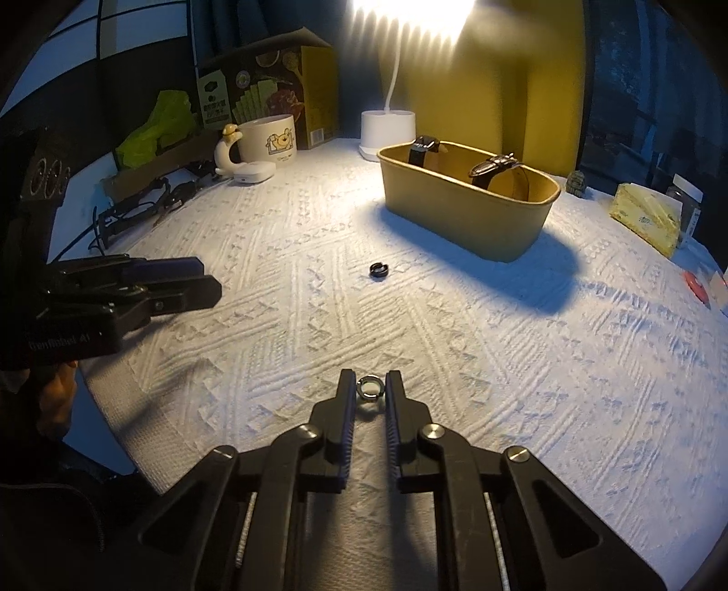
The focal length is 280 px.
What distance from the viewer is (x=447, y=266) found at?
199 millimetres

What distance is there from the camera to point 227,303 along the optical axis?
17.8 cm

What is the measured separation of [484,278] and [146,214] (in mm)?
431

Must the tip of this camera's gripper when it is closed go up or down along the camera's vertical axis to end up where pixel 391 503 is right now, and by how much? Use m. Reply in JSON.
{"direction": "down", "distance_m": 0.045}

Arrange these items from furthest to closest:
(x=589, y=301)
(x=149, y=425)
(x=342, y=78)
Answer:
(x=342, y=78)
(x=589, y=301)
(x=149, y=425)

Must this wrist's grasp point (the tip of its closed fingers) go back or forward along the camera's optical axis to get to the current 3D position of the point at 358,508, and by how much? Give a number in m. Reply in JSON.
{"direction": "back", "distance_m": 0.037}

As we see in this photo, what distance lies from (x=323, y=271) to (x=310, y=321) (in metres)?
0.048

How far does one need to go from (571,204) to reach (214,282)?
41.8 centimetres

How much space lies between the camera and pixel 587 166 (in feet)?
1.470

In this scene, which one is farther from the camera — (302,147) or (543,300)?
(302,147)

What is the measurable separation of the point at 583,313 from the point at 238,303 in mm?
246

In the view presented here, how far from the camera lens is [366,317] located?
0.166 metres

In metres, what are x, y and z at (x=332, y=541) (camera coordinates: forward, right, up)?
(0.081, -0.014, -0.095)

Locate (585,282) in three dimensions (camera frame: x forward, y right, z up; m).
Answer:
(0.179, 0.179, 0.018)

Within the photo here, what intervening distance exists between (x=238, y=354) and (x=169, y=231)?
0.238 metres

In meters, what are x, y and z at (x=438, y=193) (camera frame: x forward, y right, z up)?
(0.199, 0.054, 0.085)

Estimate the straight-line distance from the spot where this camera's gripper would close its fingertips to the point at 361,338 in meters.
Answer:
0.031

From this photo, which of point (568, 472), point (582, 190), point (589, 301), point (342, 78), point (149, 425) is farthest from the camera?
point (342, 78)

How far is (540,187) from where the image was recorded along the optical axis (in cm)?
21.6

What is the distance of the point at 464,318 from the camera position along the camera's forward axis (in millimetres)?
163

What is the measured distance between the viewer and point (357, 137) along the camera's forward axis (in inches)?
20.95

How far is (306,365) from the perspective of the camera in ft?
0.470

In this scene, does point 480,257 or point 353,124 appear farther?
point 353,124

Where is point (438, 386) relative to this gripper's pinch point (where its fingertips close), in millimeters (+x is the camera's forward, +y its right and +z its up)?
(3, 34, -4)

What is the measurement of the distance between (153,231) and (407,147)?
330 millimetres

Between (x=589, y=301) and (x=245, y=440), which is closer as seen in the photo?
(x=245, y=440)

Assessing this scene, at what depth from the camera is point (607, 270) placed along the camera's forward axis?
190 mm
